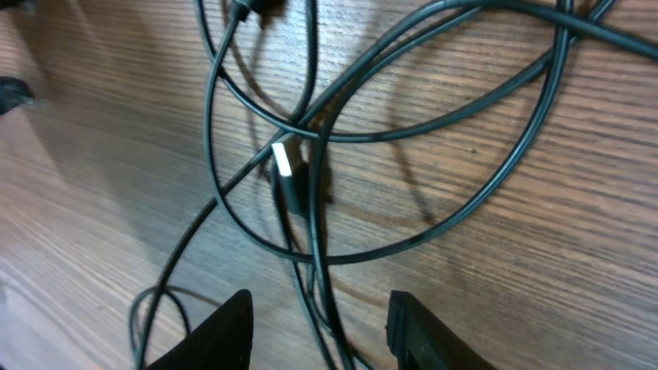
Depth estimate for the spot at x=517, y=177, please. [cm] No need to be exact. 10
Estimate the distance between the camera and the spot at x=111, y=190. [cm] No need to be exact. 20
Could you check if the spot at x=321, y=44 is closer to the camera than 7.9 cm? No
Less than 10 cm between the lens and the spot at x=218, y=226? No
How far from the camera would you say the spot at x=210, y=167 is, in cm? No need to be exact. 15
Tell me how far into the scene the spot at x=219, y=130 sits, measured from the camera. [cm] No need to be exact. 15
What is the depth value of the spot at x=221, y=246, in cm? No need to be exact. 17
